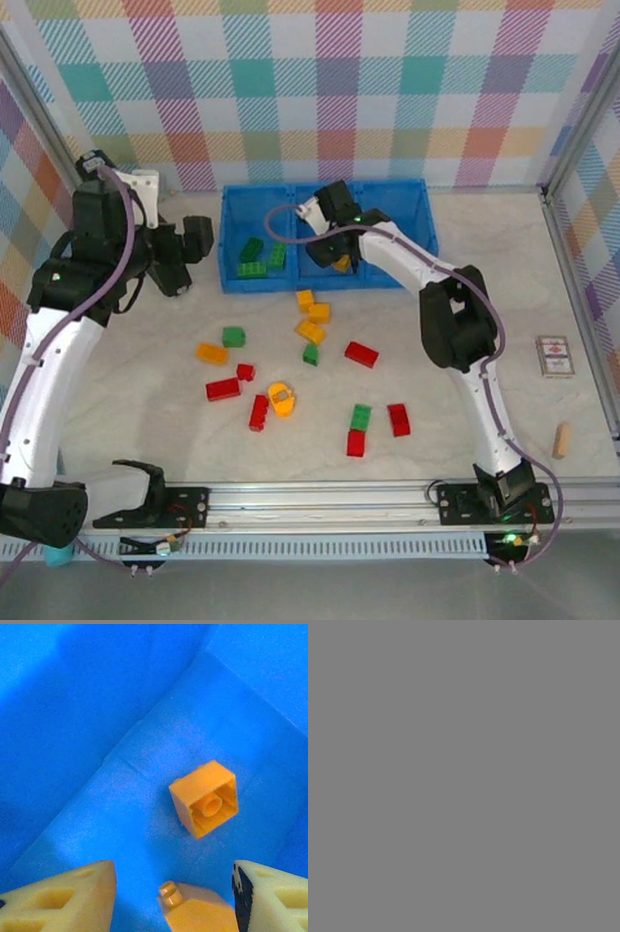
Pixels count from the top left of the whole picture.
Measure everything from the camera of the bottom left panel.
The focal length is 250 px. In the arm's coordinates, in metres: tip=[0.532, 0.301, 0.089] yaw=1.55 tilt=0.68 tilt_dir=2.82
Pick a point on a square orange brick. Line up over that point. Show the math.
Square orange brick: at (205, 798)
Going straight down, the gripper lands at: (149, 855)
Gap right in the image ≈ 0.024 m
Gap up in the image ≈ 0.033 m
Image right, in the arm's axes = (cos(yaw), sin(yaw)) = (cos(1.55), sin(1.55)) = (0.021, 1.000)
Image up, in the arm's axes = (-sin(yaw), cos(yaw)) = (-1.000, 0.021)
Move = gap right × image right + gap up × image up = 0.024 × (0.021, 1.000) + 0.033 × (-1.000, 0.021) = (-0.032, 0.025) m
New position = tip + move = (0.532, 0.301) + (-0.032, 0.025) = (0.500, 0.326) m
Distance to move = √((-0.032)² + 0.025²) = 0.041 m
Lined up to begin with (within 0.02 m)? 0.041 ≥ 0.02, so no
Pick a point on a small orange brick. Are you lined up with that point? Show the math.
Small orange brick: at (196, 913)
Going straight down, the gripper lands at: (149, 855)
Gap right in the image ≈ 0.020 m
Gap up in the image ≈ -0.027 m
Image right, in the arm's axes = (cos(yaw), sin(yaw)) = (cos(1.55), sin(1.55)) = (0.021, 1.000)
Image up, in the arm's axes = (-sin(yaw), cos(yaw)) = (-1.000, 0.021)
Move = gap right × image right + gap up × image up = 0.020 × (0.021, 1.000) + (-0.027) × (-1.000, 0.021) = (0.027, 0.019) m
New position = tip + move = (0.532, 0.301) + (0.027, 0.019) = (0.559, 0.320) m
Distance to move = √(0.027² + 0.019²) = 0.033 m
Lined up (within 0.02 m)? 0.033 ≥ 0.02, so no
